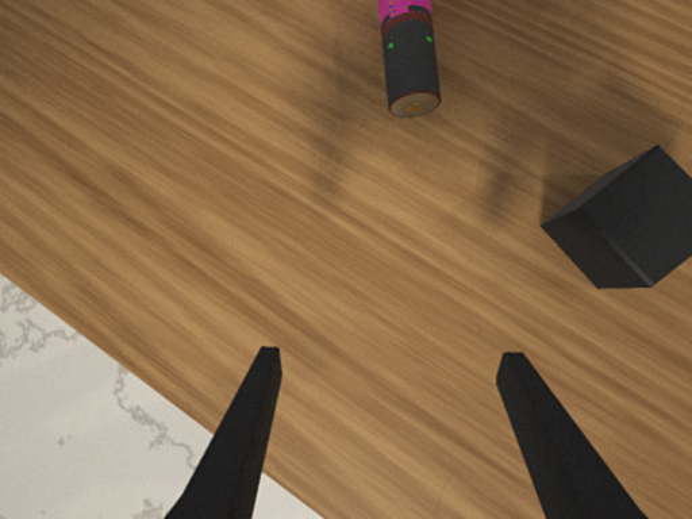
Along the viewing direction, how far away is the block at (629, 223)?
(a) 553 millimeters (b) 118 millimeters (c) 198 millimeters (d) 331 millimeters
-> b
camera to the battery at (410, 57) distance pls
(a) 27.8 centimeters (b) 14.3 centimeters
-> b
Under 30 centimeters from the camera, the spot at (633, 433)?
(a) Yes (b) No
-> a
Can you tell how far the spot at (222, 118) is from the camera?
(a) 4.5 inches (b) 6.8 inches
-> b
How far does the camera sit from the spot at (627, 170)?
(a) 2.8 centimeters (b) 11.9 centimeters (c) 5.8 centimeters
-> b
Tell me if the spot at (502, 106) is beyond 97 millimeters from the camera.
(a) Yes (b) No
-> a
